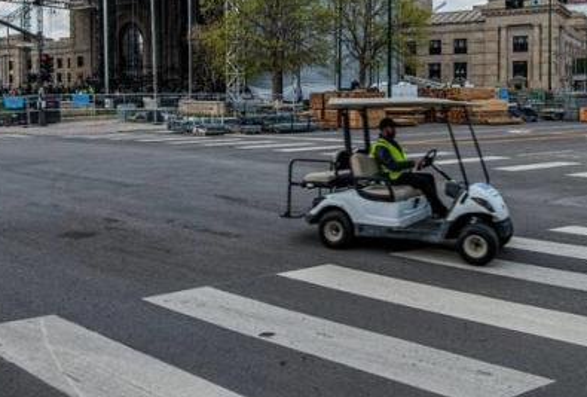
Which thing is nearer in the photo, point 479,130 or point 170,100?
point 479,130

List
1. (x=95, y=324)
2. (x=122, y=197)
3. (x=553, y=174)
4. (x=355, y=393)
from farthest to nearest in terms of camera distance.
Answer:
1. (x=553, y=174)
2. (x=122, y=197)
3. (x=95, y=324)
4. (x=355, y=393)

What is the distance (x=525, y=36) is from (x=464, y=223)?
2971 inches

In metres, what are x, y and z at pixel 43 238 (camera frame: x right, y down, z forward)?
(-3.01, 0.44, 8.60)

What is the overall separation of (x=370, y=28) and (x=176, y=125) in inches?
813

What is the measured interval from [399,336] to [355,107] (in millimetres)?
3395

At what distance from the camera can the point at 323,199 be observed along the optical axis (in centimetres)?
809

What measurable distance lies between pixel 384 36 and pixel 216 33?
1273cm

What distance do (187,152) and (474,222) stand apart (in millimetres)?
14664

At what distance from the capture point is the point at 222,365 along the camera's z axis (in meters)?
4.63

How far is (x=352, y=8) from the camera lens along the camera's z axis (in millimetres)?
46815

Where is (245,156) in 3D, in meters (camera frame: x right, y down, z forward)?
(-1.29, -1.25, 19.16)

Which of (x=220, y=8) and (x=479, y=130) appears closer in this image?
(x=479, y=130)

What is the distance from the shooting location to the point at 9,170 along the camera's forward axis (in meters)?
16.1

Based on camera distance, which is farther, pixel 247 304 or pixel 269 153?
pixel 269 153

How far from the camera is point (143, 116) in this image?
129 ft

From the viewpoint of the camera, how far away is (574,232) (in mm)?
8595

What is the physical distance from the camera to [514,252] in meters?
7.59

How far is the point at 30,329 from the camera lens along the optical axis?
5414mm

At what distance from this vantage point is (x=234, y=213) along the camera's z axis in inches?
403

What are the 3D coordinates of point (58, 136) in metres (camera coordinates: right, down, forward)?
(-10.16, -2.89, 30.20)

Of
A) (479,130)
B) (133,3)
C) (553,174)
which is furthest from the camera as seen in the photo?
(133,3)

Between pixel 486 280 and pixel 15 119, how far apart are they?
122 ft
